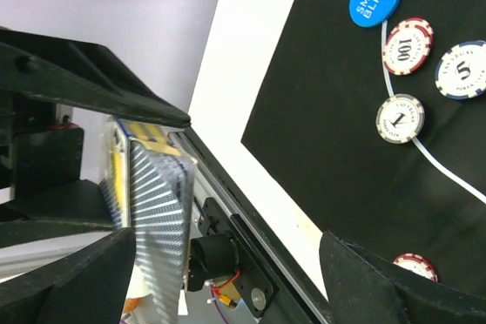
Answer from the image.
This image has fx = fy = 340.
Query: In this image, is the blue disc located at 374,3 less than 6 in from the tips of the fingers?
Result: no
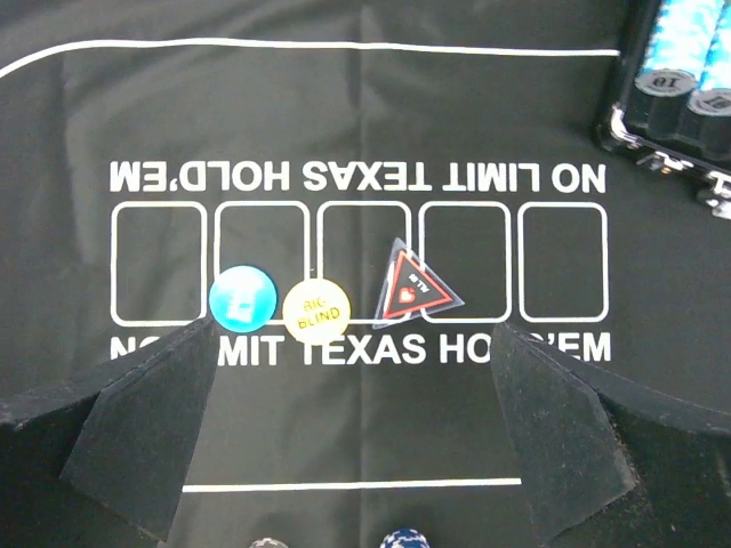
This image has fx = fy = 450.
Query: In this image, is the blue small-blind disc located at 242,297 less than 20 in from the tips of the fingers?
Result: yes
